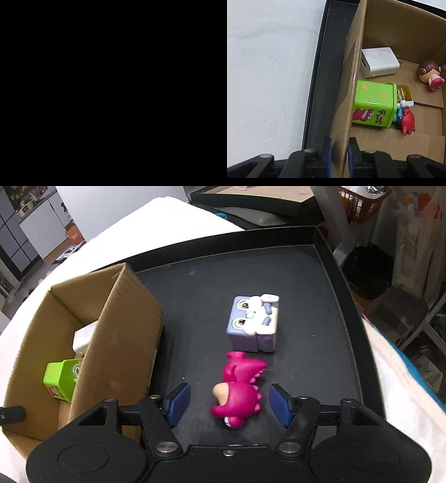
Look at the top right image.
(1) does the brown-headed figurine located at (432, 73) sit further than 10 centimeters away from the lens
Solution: yes
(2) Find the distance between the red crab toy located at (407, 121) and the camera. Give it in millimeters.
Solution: approximately 221 millimeters
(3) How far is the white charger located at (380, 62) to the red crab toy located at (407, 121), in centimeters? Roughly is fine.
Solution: approximately 8 centimeters
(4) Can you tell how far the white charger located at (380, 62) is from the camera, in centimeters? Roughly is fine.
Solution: approximately 25 centimeters
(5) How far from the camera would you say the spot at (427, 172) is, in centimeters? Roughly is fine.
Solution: approximately 7 centimeters
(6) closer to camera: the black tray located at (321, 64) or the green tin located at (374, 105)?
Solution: the green tin
